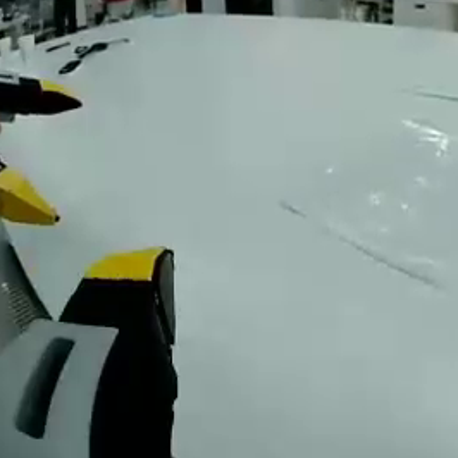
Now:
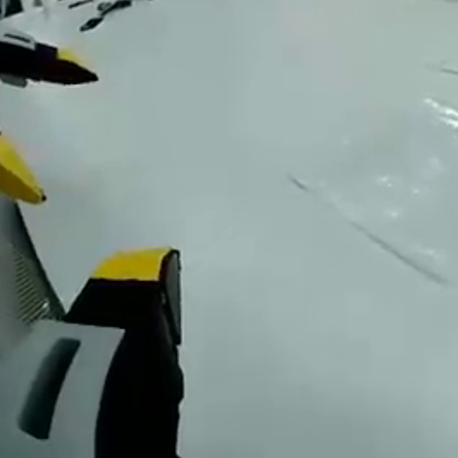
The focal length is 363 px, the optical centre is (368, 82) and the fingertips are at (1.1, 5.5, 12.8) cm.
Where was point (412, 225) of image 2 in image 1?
[404, 237]
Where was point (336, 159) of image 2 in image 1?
[323, 181]
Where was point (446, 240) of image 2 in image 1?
[440, 248]
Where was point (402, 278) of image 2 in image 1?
[399, 287]
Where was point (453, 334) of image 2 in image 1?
out of view
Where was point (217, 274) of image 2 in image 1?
[209, 292]
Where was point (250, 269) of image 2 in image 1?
[244, 287]
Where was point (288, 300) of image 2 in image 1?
[286, 314]
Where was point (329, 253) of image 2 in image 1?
[325, 270]
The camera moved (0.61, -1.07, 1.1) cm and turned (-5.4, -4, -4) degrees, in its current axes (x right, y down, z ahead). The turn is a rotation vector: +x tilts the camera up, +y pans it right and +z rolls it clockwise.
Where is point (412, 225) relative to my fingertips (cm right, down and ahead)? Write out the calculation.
In image 1: (404, 237)
Lens distortion: too large to triangulate
Depth ≈ 27.4 cm
Right of the camera ≈ 3.5 cm
Down from the camera ≈ 11.5 cm
Offset = (right, down, depth) - fingertips = (3.5, 11.5, 27.4) - (1.1, 5.5, 12.8) = (2.4, 6.0, 14.6) cm
Would closing now pinch that exact spot? no
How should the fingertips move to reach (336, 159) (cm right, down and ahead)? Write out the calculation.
In image 1: (323, 181)
Lens distortion: too large to triangulate
Depth ≈ 35.1 cm
Right of the camera ≈ -3.2 cm
Down from the camera ≈ 7.6 cm
Offset = (right, down, depth) - fingertips = (-3.2, 7.6, 35.1) - (1.1, 5.5, 12.8) = (-4.3, 2.1, 22.3) cm
Would closing now pinch that exact spot? no
